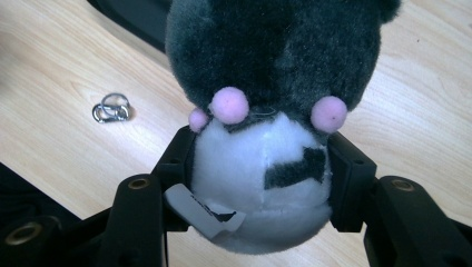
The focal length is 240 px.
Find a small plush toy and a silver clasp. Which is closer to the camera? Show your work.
Small plush toy: pixel (267, 100), depth ~ 7.2 cm
Silver clasp: pixel (111, 107), depth ~ 28.8 cm
Compare the depths: 7.2 < 28.8
Closer: small plush toy
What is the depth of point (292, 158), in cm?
7.4
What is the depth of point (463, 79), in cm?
25.5
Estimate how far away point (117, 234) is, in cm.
5.3
